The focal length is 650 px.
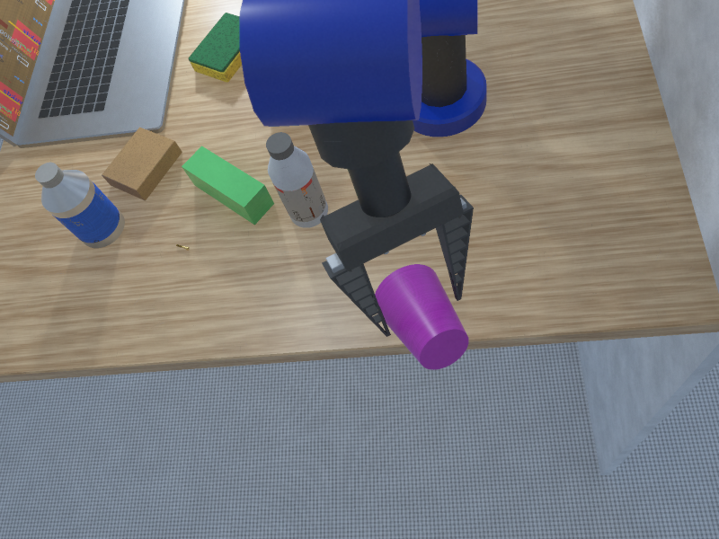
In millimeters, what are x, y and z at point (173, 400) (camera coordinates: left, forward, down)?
(503, 1773, 354)

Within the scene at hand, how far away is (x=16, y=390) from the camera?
1.869 m

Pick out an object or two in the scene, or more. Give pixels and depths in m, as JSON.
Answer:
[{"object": "block", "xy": [228, 185], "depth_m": 0.864}, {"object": "bottle", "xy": [296, 181], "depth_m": 0.776}, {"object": "box", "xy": [142, 163], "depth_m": 0.930}, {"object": "cup", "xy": [422, 316], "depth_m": 0.596}]

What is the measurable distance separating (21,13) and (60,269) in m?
0.475

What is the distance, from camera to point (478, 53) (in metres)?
0.954

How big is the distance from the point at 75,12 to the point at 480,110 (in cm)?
73.8

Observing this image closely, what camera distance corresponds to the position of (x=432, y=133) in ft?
2.914

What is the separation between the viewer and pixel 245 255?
0.864m

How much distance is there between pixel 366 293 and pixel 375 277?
0.247 m

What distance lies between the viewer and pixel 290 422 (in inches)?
66.53

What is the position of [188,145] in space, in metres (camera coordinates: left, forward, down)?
(0.253, 0.969, -0.184)

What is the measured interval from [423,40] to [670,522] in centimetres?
122.5

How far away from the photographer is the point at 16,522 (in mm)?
1693

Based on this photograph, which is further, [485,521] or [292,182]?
[485,521]

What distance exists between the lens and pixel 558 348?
5.446 feet

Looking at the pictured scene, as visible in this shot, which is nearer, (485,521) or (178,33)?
(178,33)

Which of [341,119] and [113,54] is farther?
[113,54]

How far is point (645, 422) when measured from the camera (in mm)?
1086
